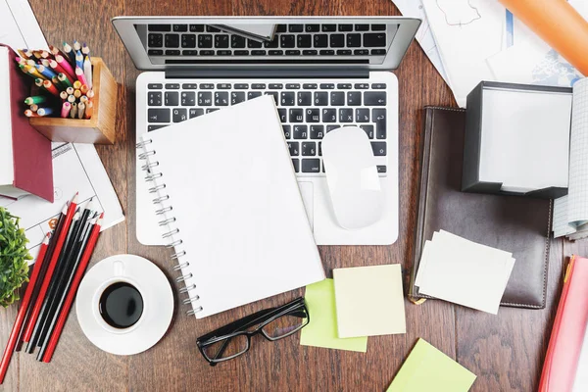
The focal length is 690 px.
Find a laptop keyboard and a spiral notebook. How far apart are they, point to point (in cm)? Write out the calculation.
Laptop keyboard: at (292, 111), depth ≈ 77.7 cm
Spiral notebook: at (231, 208), depth ≈ 77.0 cm
Difference in the image plane ≈ 12.9 cm
Depth difference = 77.7 - 77.0 = 0.7 cm
Straight-line distance = √(difference in the image plane² + depth difference²) = √(12.9² + 0.7²) = 12.9 cm
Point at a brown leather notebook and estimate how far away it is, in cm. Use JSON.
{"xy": [479, 213], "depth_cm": 77.6}
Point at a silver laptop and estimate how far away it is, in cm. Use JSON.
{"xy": [286, 73], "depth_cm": 77.5}
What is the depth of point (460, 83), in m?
0.79
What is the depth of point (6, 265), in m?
0.68
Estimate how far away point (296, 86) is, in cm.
77.7
